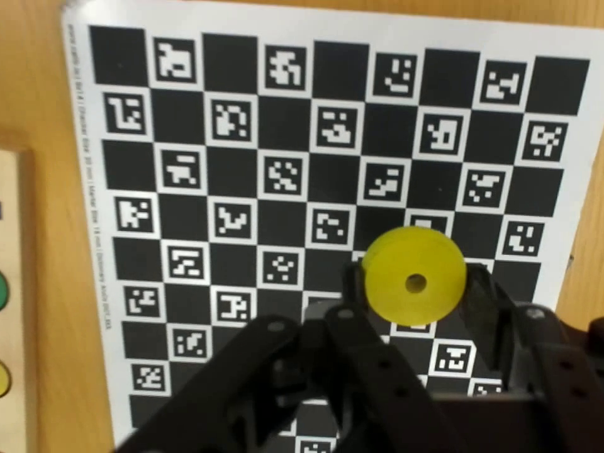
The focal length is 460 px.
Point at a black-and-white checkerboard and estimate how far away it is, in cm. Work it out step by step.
Position in the image: (228, 169)
Endpoints: (90, 222), (592, 159)
Size in pixels = sqrt((592 - 90)^2 + (222 - 159)^2) = 506 px
True size: about 20.1 cm
Distance = focal length * true size / size in pixels = 460 * 20.1 / 506 = 18.3 cm
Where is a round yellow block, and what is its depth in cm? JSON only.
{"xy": [414, 251], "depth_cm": 15.6}
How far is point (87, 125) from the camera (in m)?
0.175
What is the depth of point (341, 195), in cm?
18.4
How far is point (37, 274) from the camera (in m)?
0.202
